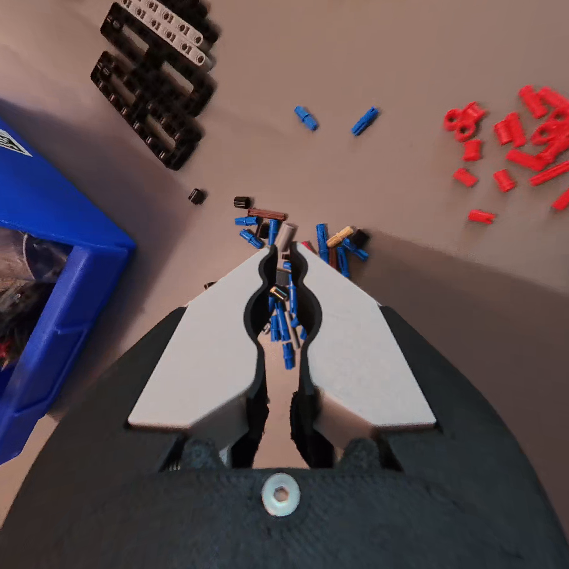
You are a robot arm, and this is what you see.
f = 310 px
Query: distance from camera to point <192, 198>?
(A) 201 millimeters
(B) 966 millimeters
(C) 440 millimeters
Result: A
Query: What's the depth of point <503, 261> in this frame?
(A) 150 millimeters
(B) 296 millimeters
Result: A
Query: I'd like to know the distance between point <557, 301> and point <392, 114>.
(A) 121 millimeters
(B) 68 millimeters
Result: A
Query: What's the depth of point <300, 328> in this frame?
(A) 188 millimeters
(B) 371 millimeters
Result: A
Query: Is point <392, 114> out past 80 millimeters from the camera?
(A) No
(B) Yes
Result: B
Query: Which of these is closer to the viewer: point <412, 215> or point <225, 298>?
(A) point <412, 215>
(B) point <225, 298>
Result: B
